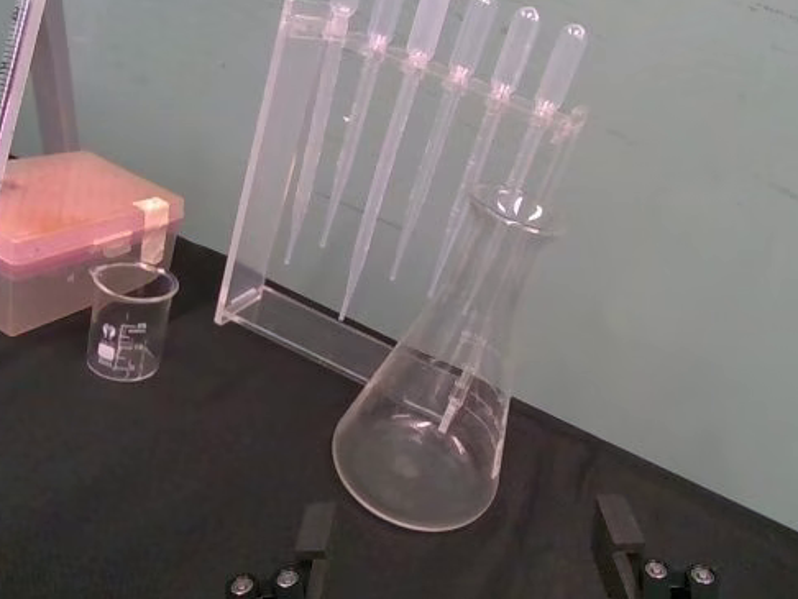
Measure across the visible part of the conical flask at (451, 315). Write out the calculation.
Physical size: about 15.7 cm
Edge pixels: (400, 524), (483, 186)
Size in pixels = sqrt((483 - 400)^2 + (524 - 186)^2) = 348 px
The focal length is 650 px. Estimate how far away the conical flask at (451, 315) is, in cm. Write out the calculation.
Distance from the camera = focal length * physical size / size in pixels = 650 * 15.7 / 348 = 29.3 cm
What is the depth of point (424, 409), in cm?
29.8
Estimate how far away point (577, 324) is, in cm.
65.0
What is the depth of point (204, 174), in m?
0.755
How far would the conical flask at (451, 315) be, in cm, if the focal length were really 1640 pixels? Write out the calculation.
Distance from the camera = focal length * physical size / size in pixels = 1640 * 15.7 / 348 = 74.0 cm
